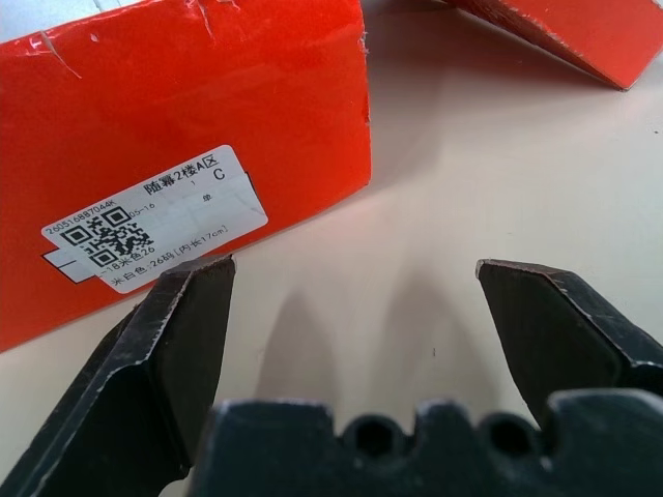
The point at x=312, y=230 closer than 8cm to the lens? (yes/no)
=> no
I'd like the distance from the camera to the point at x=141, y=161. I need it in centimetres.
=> 10.1cm.
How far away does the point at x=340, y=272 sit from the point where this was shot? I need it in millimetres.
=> 134mm from the camera.
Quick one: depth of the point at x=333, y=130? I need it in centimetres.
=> It's about 12.4cm away.
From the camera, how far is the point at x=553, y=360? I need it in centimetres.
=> Around 7.2cm.
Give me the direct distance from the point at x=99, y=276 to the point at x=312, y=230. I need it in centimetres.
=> That's roughly 6.9cm.
